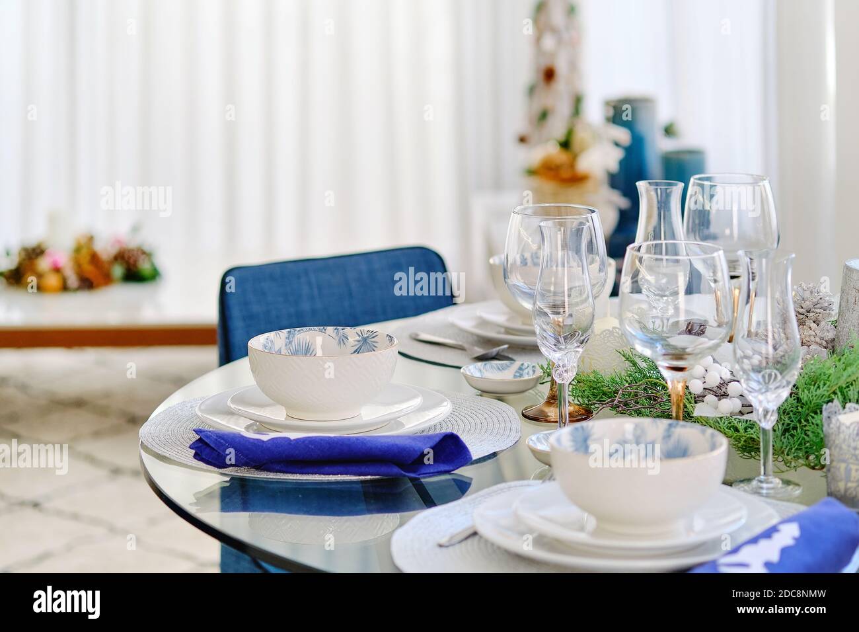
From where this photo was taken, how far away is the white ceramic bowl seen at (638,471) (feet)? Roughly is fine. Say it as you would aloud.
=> four feet
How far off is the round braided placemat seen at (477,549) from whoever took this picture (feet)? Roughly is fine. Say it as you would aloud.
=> five feet
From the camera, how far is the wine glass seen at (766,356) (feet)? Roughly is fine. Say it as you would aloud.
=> five feet
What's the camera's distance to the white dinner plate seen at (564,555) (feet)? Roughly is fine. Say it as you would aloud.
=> four feet
